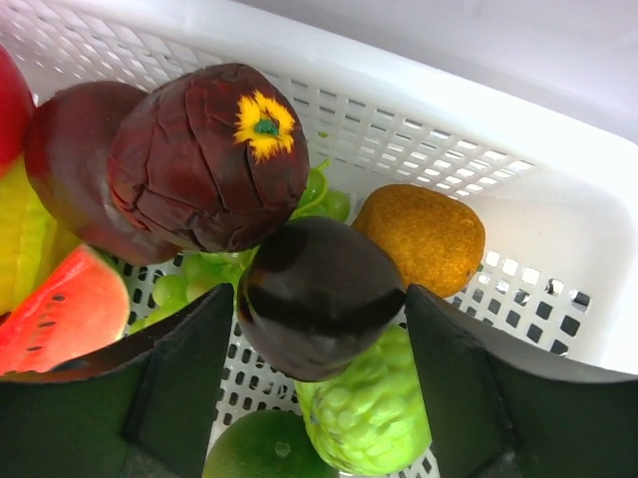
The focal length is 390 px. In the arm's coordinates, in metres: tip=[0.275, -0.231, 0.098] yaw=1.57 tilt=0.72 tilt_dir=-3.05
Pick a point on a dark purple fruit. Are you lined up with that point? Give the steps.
Dark purple fruit: pixel (319, 300)
Spot straight below the gripper: (318, 294)
Offset right in the image ~ 0.002 m
Offset up in the image ~ 0.004 m
Image right, in the arm's axes = (cos(yaw), sin(yaw)) = (cos(1.57), sin(1.57)) = (0.001, 1.000)
Image up, in the arm's axes = (-sin(yaw), cos(yaw)) = (-1.000, 0.001)
Move = offset right * image right + offset up * image up = 0.002 * (0.001, 1.000) + 0.004 * (-1.000, 0.001) = (-0.004, 0.002) m
Goal = tip + move = (0.275, -0.231) + (-0.004, 0.002) = (0.271, -0.229) m
Distance to move = sqrt((-0.004)**2 + 0.002**2) = 0.004 m
Lined up (within 0.02 m)? 0.004 < 0.02, so yes
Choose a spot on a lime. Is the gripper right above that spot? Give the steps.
Lime: pixel (259, 448)
Spot straight below the gripper: (318, 294)
Offset right in the image ~ -0.034 m
Offset up in the image ~ -0.092 m
Image right, in the arm's axes = (cos(yaw), sin(yaw)) = (cos(1.57), sin(1.57)) = (0.001, 1.000)
Image up, in the arm's axes = (-sin(yaw), cos(yaw)) = (-1.000, 0.001)
Move = offset right * image right + offset up * image up = -0.034 * (0.001, 1.000) + (-0.092) * (-1.000, 0.001) = (0.092, -0.034) m
Goal = tip + move = (0.275, -0.231) + (0.092, -0.034) = (0.367, -0.265) m
Distance to move = sqrt(0.092**2 + (-0.034)**2) = 0.098 m
Lined up (within 0.02 m)? 0.098 >= 0.02, so no
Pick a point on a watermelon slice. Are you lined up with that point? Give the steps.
Watermelon slice: pixel (60, 319)
Spot straight below the gripper: (318, 294)
Offset right in the image ~ -0.130 m
Offset up in the image ~ -0.024 m
Image right, in the arm's axes = (cos(yaw), sin(yaw)) = (cos(1.57), sin(1.57)) = (0.001, 1.000)
Image up, in the arm's axes = (-sin(yaw), cos(yaw)) = (-1.000, 0.001)
Move = offset right * image right + offset up * image up = -0.130 * (0.001, 1.000) + (-0.024) * (-1.000, 0.001) = (0.024, -0.130) m
Goal = tip + move = (0.275, -0.231) + (0.024, -0.130) = (0.299, -0.361) m
Distance to move = sqrt(0.024**2 + (-0.130)**2) = 0.132 m
Lined up (within 0.02 m)? 0.132 >= 0.02, so no
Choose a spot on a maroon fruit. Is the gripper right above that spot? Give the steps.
Maroon fruit: pixel (209, 154)
Spot straight below the gripper: (318, 294)
Offset right in the image ~ -0.028 m
Offset up in the image ~ 0.050 m
Image right, in the arm's axes = (cos(yaw), sin(yaw)) = (cos(1.57), sin(1.57)) = (0.001, 1.000)
Image up, in the arm's axes = (-sin(yaw), cos(yaw)) = (-1.000, 0.001)
Move = offset right * image right + offset up * image up = -0.028 * (0.001, 1.000) + 0.050 * (-1.000, 0.001) = (-0.050, -0.028) m
Goal = tip + move = (0.275, -0.231) + (-0.050, -0.028) = (0.225, -0.259) m
Distance to move = sqrt((-0.050)**2 + (-0.028)**2) = 0.057 m
Lined up (within 0.02 m)? 0.057 >= 0.02, so no
